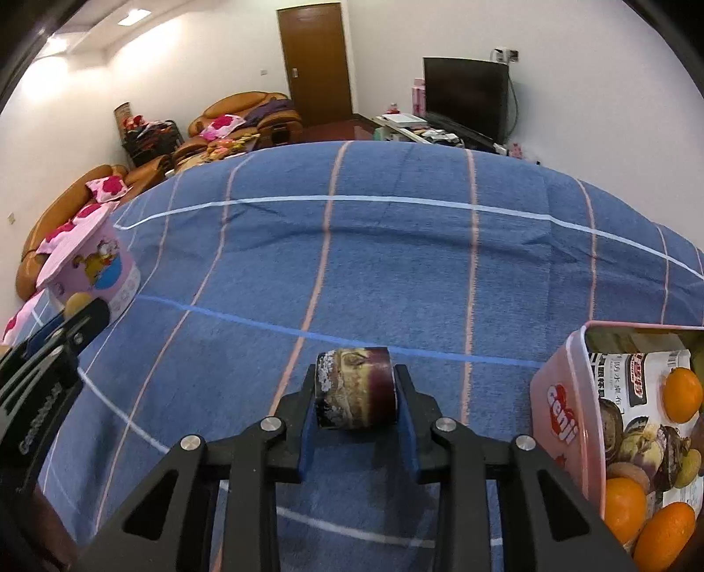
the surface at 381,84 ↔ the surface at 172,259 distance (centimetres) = 328.7
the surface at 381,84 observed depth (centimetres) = 233.2
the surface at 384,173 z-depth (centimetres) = 15.9
